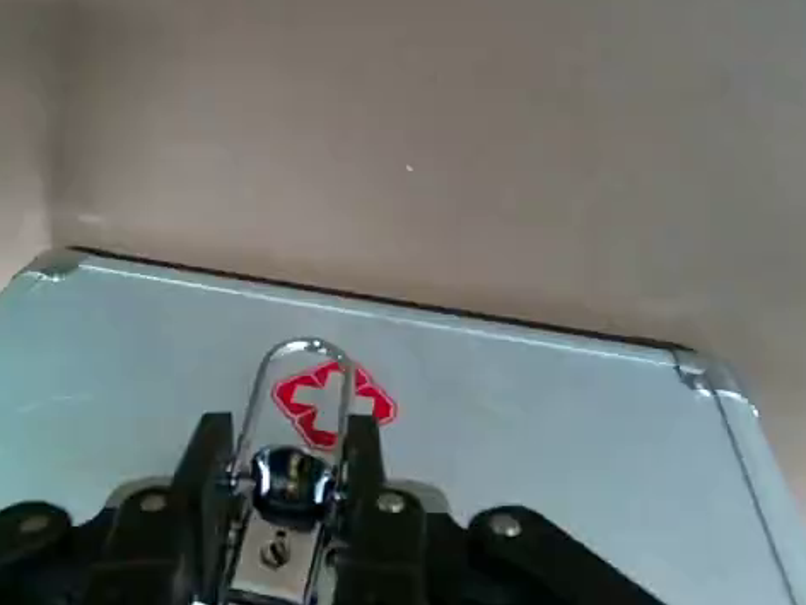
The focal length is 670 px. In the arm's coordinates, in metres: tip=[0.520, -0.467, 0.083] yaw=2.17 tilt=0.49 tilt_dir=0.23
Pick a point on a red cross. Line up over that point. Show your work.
Red cross: at (332, 402)
Spot straight below the gripper: (292, 450)
Error right in the picture ~ 0.004 m
Error up in the picture ~ -0.012 m, after correcting for the viewing angle (in raw pixels, the point is above the landing spot)
Picture right, in the arm's axes = (cos(yaw), sin(yaw)) = (cos(2.17), sin(2.17)) = (-0.564, 0.826)
Picture up, in the arm's axes = (-sin(yaw), cos(yaw)) = (-0.826, -0.564)
Move = error right * picture right + error up * picture up = 0.004 * (-0.564, 0.826) + (-0.012) * (-0.826, -0.564) = (0.008, 0.010) m
Goal = tip + move = (0.520, -0.467) + (0.008, 0.010) = (0.528, -0.457) m
Distance to move = sqrt(0.008**2 + 0.010**2) = 0.013 m
Already lined up (within 0.02 m)? 0.013 < 0.02, so yes
